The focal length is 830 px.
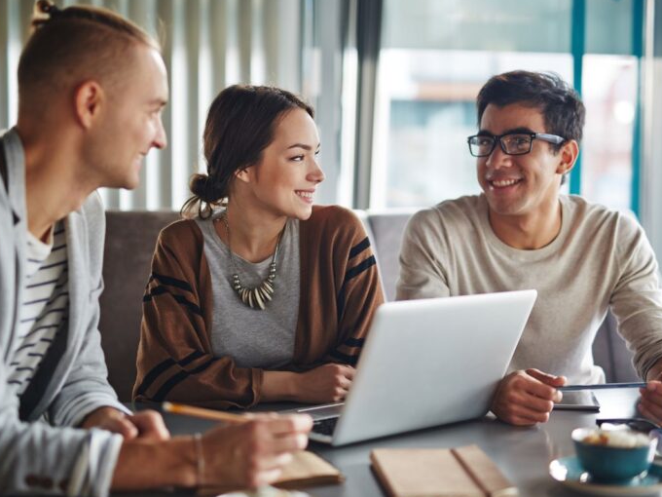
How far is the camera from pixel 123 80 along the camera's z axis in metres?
1.22

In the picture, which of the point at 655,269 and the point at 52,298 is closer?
the point at 52,298

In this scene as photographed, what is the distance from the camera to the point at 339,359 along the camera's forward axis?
5.59 ft

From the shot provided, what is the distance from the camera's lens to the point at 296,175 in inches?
71.5

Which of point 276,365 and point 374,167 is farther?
point 374,167

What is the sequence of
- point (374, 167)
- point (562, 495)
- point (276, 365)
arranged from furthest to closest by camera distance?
point (374, 167) > point (276, 365) > point (562, 495)

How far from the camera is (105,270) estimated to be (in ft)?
7.87

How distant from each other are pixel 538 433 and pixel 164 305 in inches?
29.7

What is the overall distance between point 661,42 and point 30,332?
3.13 metres

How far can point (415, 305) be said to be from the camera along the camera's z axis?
1.12 metres

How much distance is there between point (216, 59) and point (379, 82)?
27.1 inches

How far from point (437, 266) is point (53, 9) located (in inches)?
41.3

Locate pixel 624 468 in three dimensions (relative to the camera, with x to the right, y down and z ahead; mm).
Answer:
(356, 266, 1004)

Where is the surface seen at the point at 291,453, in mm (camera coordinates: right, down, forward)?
(-50, 262, 1057)

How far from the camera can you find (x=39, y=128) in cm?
120

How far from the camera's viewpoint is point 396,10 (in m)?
3.52

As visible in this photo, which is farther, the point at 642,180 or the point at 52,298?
the point at 642,180

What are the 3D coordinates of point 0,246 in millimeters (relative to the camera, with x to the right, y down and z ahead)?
(-426, -3, 1064)

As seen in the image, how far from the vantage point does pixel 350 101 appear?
11.4 feet

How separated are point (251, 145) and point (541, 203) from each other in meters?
0.72

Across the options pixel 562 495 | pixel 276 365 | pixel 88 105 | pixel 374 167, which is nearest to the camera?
pixel 562 495

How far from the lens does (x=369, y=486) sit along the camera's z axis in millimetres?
1030

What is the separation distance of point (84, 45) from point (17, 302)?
1.25 feet
